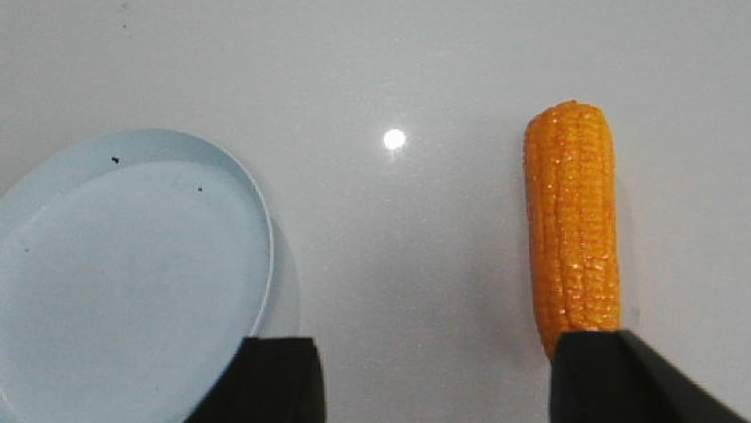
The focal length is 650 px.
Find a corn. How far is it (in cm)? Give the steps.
Location: (572, 225)
Opposite edges: (529, 230), (615, 226)
Size in pixels = √((615 - 529)² + (230 - 226)²) = 86 px
Physical size ≈ 3.9 cm
Depth = focal length · physical size / size in pixels = 650 · 3.9 / 86 = 29.5 cm
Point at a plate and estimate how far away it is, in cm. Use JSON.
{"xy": [80, 302], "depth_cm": 37.1}
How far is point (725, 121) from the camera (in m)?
0.354
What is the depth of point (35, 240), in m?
0.390
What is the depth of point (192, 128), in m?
0.414
